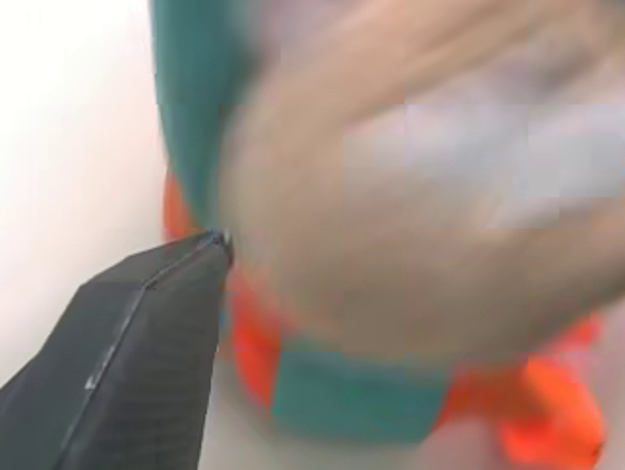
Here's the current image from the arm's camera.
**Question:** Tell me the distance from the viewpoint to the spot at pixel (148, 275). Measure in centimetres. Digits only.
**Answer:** 8.2

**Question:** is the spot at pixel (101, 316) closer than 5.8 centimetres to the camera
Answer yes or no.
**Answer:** No

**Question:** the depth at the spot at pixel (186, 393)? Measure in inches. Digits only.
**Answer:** 3.3

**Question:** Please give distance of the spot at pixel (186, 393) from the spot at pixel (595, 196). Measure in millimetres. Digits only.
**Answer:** 58

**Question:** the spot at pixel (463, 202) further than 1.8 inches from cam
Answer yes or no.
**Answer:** Yes

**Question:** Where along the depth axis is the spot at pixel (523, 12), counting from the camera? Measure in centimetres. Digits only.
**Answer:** 10.9

